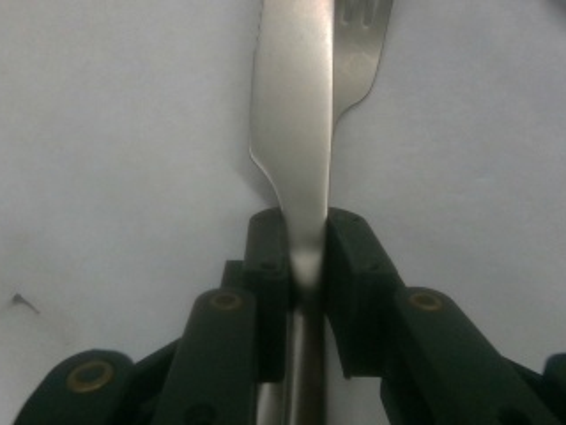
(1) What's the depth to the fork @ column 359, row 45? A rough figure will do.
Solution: about 11 cm
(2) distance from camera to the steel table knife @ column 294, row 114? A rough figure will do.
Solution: about 9 cm
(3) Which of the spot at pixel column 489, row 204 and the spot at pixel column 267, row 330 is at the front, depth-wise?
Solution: the spot at pixel column 267, row 330
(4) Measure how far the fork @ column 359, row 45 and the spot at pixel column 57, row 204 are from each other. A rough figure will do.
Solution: about 10 cm
